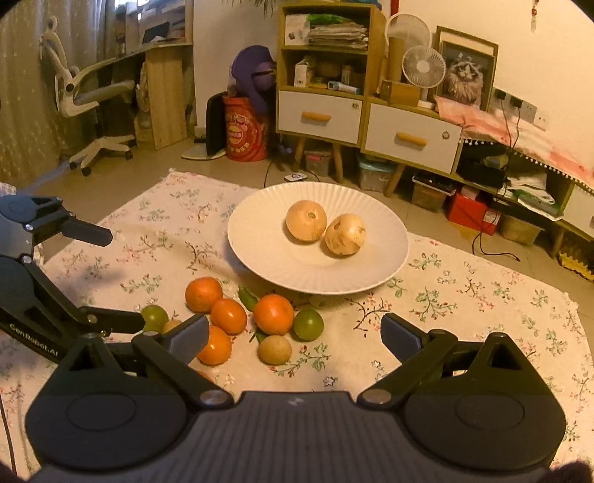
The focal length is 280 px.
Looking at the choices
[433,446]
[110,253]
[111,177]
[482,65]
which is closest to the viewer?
[433,446]

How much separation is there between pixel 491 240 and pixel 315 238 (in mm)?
975

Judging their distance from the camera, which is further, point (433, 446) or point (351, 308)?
point (351, 308)

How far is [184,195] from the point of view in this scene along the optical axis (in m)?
0.437

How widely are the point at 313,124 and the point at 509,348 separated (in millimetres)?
1142

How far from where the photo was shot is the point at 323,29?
2.599ft

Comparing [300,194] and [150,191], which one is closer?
[300,194]

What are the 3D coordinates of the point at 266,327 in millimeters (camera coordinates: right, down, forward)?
(-25, 66, 235)

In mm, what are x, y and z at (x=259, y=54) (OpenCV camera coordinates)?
(-165, -917, 1038)

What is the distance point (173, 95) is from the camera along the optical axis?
1.471 meters

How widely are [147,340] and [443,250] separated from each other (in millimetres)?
378

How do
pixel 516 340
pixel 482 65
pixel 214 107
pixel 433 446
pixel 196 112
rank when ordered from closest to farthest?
pixel 433 446, pixel 516 340, pixel 482 65, pixel 214 107, pixel 196 112

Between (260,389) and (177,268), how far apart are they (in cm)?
17.7

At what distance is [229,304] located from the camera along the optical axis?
0.244 meters

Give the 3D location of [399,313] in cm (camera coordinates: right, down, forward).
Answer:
(10.9, 6.3, 26.8)

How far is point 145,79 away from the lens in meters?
1.241

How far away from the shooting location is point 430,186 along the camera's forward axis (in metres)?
0.976

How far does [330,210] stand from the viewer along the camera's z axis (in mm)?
378

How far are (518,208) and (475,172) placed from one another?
0.809 feet

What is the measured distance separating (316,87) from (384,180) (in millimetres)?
491

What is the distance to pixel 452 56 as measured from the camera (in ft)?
2.642

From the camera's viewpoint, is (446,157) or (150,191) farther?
(446,157)

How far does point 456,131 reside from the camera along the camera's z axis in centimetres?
81.0
